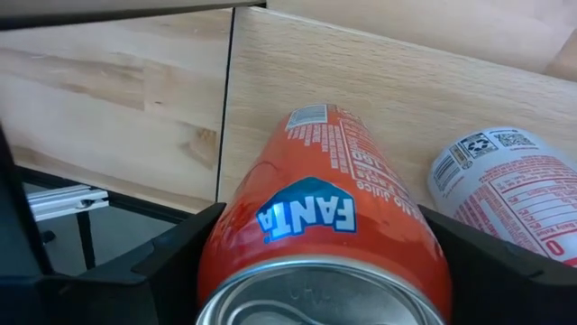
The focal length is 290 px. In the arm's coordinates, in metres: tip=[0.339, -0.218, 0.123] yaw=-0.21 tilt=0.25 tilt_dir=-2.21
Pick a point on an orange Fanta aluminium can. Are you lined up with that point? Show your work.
Orange Fanta aluminium can: pixel (323, 254)
Spot straight below the gripper: (323, 96)
Offset right in the picture ≈ 0.000 m
Offset up in the picture ≈ 0.032 m (measured in the arm's xy plane; from this camera angle, the point appears below the landing spot)
Picture right, in the arm's axes = (cos(yaw), sin(yaw)) = (cos(-0.21), sin(-0.21)) = (0.978, -0.208)
Picture up, in the arm's axes = (-sin(yaw), cos(yaw)) = (0.208, 0.978)
Move = offset right × picture right + offset up × picture up = 0.000 × (0.978, -0.208) + 0.032 × (0.208, 0.978) = (0.007, 0.031) m
Target = tip + move = (0.339, -0.218) + (0.007, 0.031) = (0.346, -0.187) m
Distance to move = √(0.007² + 0.031²) = 0.032 m
Lined up (within 0.02 m)? 0.032 ≥ 0.02, so no
